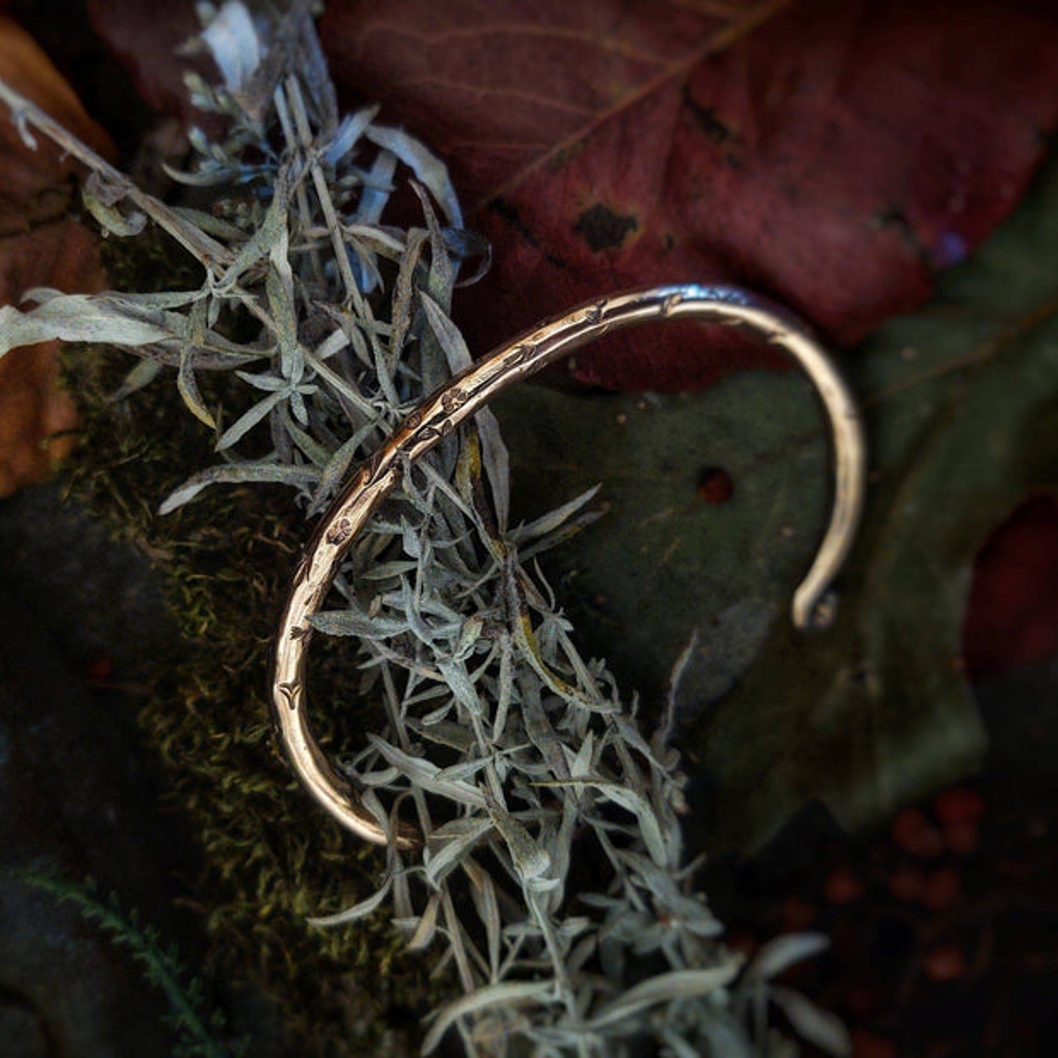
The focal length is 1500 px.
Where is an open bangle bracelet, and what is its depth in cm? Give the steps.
Location: (466, 406)
Edges: (277, 657), (799, 325)
Size in pixels = √((799 - 277)² + (657 - 325)²) = 619 px
Actual size ≈ 5.9 cm
Depth = focal length · actual size / size in pixels = 1500 · 5.9 / 619 = 14.3 cm
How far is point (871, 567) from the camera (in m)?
0.15
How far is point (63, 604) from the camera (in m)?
0.16
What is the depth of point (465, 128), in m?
0.15
